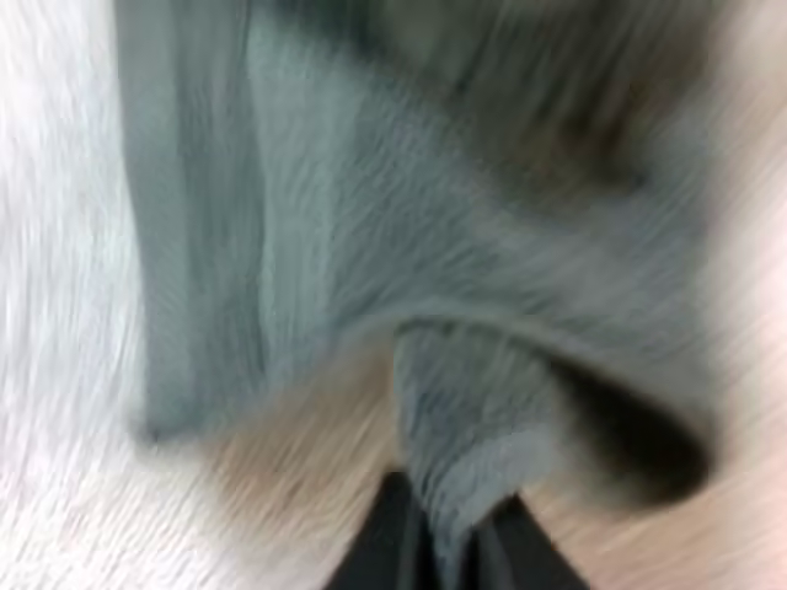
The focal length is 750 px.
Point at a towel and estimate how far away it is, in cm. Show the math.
Location: (324, 215)
Edges: (145, 295), (695, 290)
Apparent span = √((695 − 145)² + (295 − 290)²) = 550 px
Real span ≈ 11.3 cm
Distance from the camera = focal length × real span / apparent span = 750 × 11.3 / 550 = 15.4 cm
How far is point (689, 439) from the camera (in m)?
0.151
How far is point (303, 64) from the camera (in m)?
0.154
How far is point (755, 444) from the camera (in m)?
0.199
